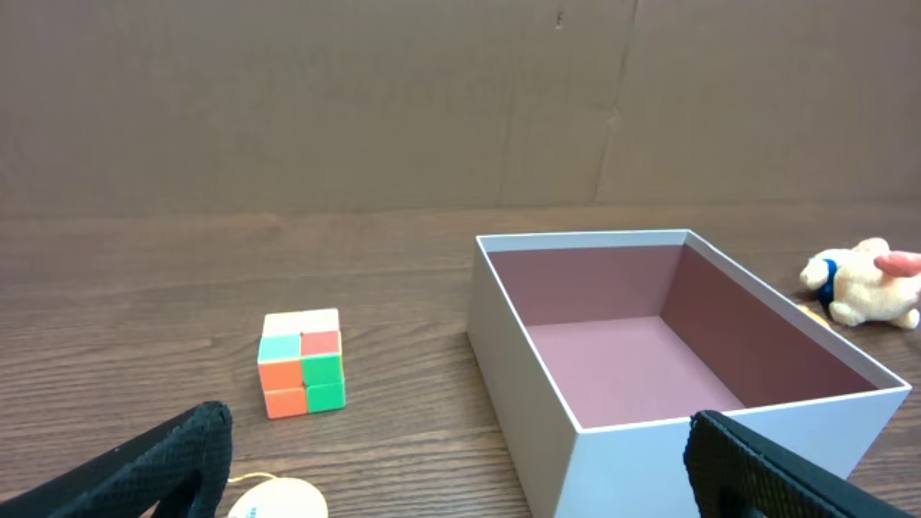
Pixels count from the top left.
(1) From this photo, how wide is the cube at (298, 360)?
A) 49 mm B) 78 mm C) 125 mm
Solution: A)
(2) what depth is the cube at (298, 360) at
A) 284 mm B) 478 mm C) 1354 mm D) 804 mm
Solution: A)
